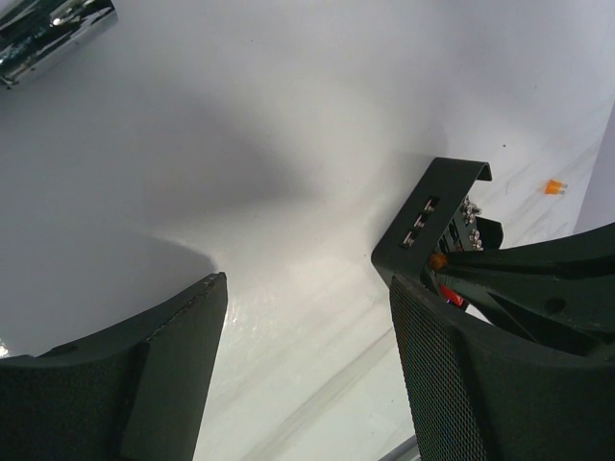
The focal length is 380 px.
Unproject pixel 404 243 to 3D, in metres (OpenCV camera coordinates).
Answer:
(0.055, 0.006, 0.217)

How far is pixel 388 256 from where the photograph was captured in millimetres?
217

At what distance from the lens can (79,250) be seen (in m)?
0.118

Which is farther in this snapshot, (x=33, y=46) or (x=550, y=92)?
(x=550, y=92)

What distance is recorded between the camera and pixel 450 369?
3.47 inches

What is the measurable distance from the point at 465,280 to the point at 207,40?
0.167 meters

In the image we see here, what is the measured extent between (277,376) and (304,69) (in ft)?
0.490

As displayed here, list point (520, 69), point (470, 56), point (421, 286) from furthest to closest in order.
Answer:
point (520, 69) → point (470, 56) → point (421, 286)

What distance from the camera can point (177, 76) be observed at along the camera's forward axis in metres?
0.123

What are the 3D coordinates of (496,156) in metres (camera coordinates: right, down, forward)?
(0.157, -0.063, 0.311)

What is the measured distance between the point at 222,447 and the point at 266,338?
0.188 feet

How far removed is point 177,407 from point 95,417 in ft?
0.131

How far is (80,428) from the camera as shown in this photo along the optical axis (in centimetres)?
6.0

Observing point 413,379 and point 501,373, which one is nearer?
point 501,373

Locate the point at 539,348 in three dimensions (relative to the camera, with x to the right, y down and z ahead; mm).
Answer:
(48, 24, 77)

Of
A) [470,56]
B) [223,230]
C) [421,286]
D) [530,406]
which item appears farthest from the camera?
[470,56]

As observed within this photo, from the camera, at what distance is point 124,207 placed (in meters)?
0.123

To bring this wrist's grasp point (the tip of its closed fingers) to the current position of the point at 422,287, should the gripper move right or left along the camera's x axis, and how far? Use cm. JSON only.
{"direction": "right", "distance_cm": 4.4}

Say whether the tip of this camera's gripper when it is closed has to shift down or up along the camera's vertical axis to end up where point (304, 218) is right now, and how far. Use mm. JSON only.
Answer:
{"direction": "up", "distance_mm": 24}

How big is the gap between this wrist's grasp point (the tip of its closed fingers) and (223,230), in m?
0.033

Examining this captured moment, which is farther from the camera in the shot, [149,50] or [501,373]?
[149,50]

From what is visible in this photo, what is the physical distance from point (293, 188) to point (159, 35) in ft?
0.259

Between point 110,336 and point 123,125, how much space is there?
0.067 metres

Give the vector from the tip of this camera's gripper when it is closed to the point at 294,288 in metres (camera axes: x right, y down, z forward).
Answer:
(0.000, 0.010, 0.038)

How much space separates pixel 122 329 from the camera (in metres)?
0.088

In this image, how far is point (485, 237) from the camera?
26.7 cm

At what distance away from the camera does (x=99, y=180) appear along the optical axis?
11.6 centimetres
